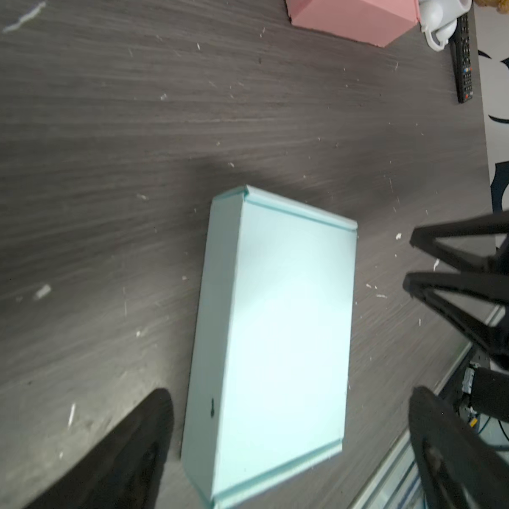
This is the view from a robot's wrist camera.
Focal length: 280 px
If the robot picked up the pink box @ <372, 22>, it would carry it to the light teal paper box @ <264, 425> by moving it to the left in the frame.
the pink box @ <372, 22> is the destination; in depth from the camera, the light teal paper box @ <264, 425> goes farther
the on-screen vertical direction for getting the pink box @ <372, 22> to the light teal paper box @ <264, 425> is down
